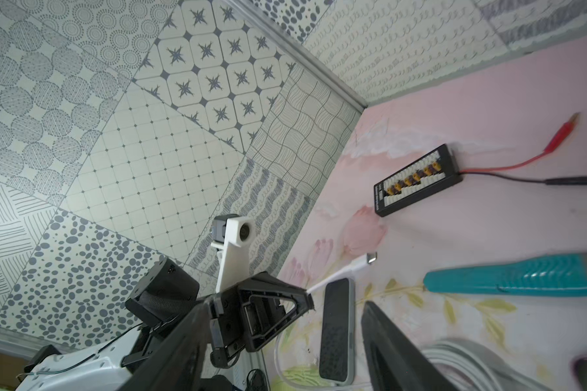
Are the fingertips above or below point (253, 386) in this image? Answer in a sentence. In the image, the fingertips are above point (253, 386).
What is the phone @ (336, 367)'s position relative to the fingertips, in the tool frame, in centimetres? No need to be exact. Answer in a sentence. The three-part move needed to put the fingertips on the phone @ (336, 367) is 8 cm right, 30 cm down and 13 cm forward.
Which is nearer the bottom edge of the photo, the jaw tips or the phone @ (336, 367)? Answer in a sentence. The phone @ (336, 367) is nearer the bottom of the photo than the jaw tips.
